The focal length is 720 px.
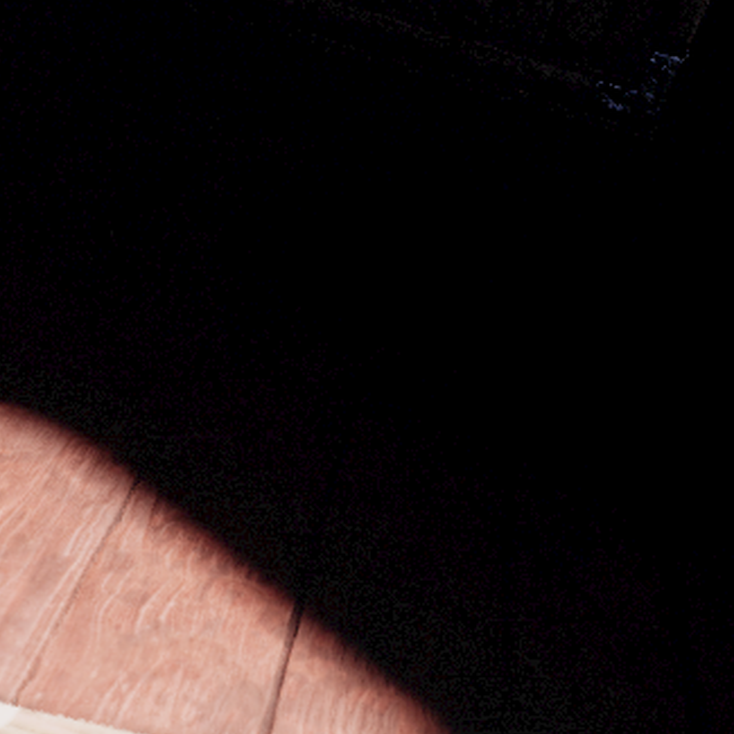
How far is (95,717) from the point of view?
66 cm

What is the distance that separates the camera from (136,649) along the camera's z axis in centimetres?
72

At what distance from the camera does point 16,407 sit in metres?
0.97

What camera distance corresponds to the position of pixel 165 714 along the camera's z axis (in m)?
0.67

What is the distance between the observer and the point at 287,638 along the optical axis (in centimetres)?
76

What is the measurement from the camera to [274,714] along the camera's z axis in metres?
0.69

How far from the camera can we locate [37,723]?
1.82ft

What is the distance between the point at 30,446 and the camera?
92cm

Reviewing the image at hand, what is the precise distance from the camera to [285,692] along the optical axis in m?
0.71
